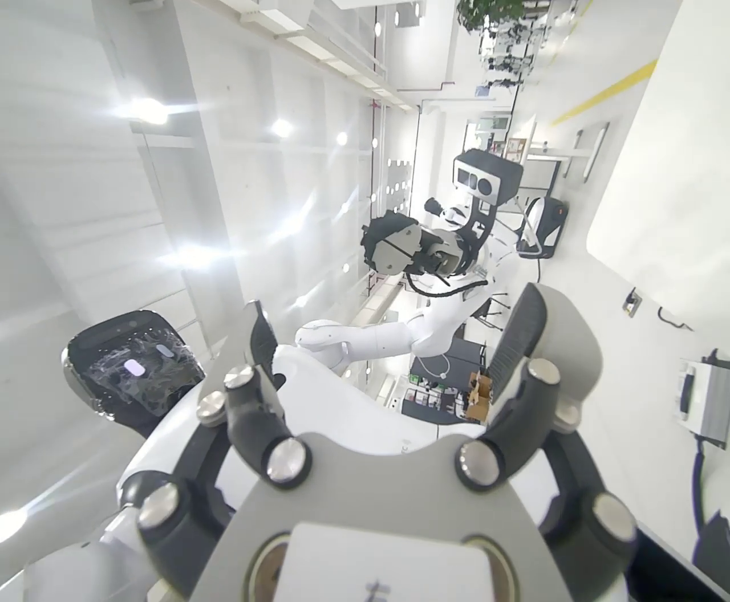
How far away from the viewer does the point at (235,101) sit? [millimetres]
4147
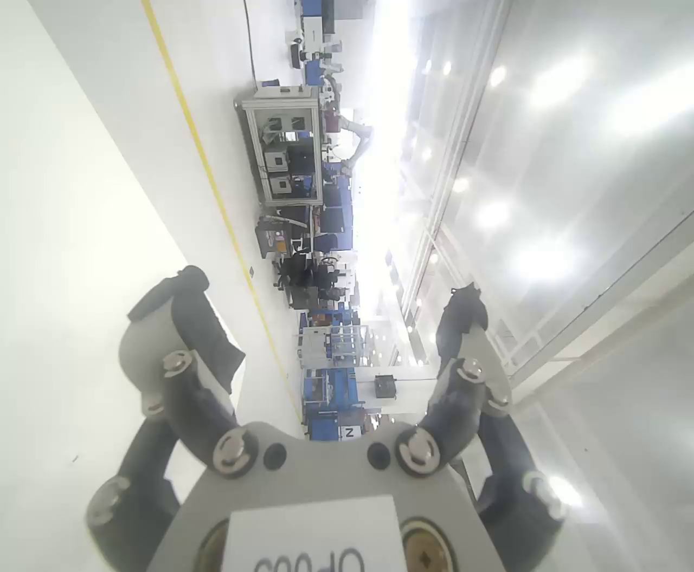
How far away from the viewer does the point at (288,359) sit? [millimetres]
5026
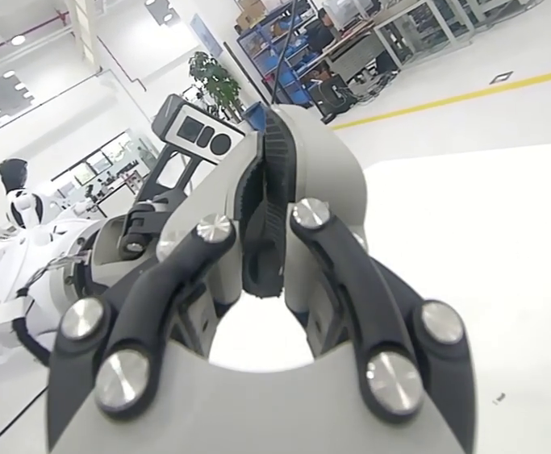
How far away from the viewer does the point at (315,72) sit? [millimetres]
4272
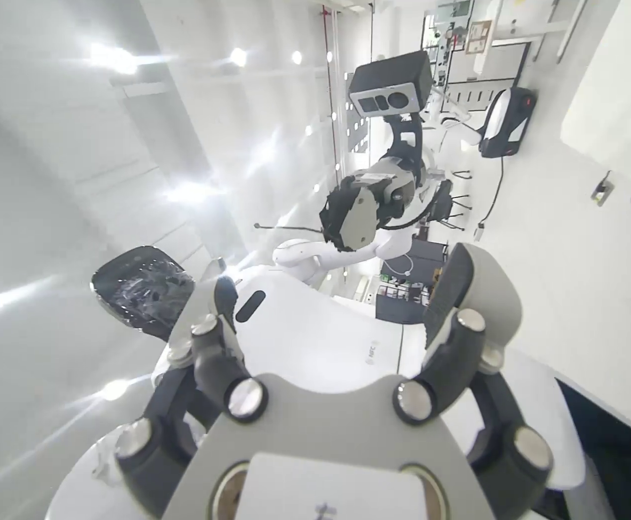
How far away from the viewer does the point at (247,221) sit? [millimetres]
5193
